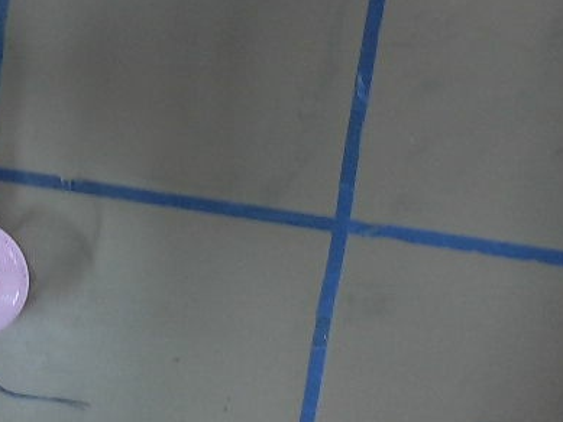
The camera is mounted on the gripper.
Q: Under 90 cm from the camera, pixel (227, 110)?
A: Yes.
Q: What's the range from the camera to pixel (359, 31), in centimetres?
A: 43 cm.
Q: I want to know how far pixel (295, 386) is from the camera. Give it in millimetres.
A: 459 mm.
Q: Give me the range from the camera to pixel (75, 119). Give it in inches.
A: 17 in.
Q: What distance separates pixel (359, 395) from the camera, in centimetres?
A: 46 cm.
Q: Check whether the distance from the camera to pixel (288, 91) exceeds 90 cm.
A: No.
